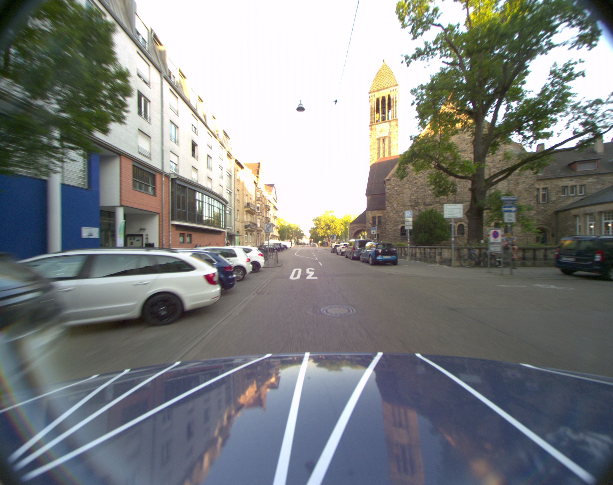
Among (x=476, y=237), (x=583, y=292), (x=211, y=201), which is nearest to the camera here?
(x=583, y=292)

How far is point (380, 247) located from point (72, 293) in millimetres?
13486

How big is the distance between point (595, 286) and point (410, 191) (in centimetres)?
2418

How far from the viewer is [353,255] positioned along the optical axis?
60.0ft

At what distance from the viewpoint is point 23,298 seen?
7.35 feet

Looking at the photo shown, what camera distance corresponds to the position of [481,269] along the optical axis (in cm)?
1175

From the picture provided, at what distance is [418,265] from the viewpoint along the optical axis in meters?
14.2

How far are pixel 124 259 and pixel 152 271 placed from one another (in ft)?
1.79

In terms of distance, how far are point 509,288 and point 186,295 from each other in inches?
392

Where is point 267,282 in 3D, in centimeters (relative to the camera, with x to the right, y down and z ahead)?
(-186, 171, 989)

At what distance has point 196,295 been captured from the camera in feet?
14.4

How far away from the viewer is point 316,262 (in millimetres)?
19283

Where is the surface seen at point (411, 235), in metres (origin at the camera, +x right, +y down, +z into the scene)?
(16.70, -1.57, 34.58)

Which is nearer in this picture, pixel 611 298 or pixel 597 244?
pixel 611 298

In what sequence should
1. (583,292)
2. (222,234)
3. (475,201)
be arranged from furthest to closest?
(222,234) → (475,201) → (583,292)

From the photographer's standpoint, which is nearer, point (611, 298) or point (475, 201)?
point (611, 298)

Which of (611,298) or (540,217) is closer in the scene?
(611,298)

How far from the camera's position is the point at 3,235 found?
927 cm

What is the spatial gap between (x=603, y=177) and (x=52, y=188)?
47.9 m

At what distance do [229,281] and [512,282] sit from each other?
10984 millimetres

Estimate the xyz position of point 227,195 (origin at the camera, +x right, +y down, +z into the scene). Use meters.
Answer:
(-12.19, -7.38, 32.55)

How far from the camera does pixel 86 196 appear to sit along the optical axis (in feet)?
40.2

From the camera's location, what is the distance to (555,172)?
86.0ft
